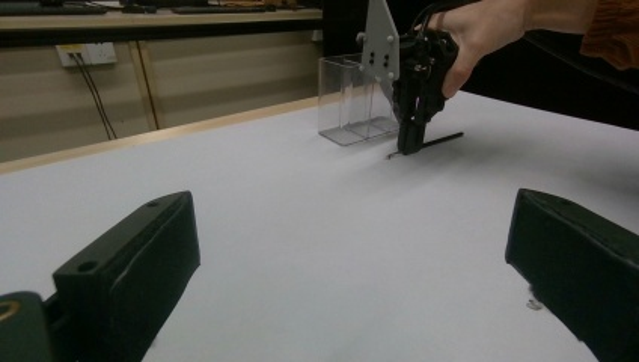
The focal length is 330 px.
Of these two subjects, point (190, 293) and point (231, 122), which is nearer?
point (190, 293)

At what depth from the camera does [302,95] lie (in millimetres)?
1942

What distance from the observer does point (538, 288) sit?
8.2 cm

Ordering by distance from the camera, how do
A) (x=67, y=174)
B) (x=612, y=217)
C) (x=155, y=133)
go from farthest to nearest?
(x=155, y=133) > (x=67, y=174) > (x=612, y=217)

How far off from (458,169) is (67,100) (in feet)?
4.621

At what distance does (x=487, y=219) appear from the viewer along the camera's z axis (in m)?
0.295

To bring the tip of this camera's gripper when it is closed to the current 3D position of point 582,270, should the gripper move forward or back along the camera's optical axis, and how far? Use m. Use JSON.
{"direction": "back", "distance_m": 0.044}

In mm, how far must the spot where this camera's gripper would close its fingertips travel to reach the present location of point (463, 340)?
139

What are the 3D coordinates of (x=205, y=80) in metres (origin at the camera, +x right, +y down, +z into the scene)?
(-0.539, -0.475, 1.537)

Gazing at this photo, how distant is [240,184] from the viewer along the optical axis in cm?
33.7

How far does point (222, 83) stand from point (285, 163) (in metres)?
1.373

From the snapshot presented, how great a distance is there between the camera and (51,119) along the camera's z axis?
3.936 ft

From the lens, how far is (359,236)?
0.271 meters

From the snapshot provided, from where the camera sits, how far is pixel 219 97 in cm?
161.6

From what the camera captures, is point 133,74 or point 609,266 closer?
point 609,266

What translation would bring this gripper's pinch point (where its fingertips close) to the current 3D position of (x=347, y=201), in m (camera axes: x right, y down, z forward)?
(0.017, 0.012, 0.201)

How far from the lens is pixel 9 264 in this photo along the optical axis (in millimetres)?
235

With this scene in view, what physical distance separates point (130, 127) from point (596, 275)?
5.288 ft

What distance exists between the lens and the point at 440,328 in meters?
0.199

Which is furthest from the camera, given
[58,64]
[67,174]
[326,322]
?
[58,64]

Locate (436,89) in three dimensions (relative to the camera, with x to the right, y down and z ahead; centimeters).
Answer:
(12.7, -10.0, 35.5)

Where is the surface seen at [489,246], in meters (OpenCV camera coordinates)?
(0.137, 0.053, 0.264)

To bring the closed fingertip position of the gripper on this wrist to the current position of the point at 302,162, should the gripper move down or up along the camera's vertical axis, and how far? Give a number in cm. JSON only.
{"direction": "up", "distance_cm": 3.0}

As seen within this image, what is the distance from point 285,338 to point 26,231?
0.239 meters

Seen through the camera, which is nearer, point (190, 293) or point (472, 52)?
point (190, 293)

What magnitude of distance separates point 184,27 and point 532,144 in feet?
3.398

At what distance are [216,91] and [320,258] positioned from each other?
152.5 centimetres
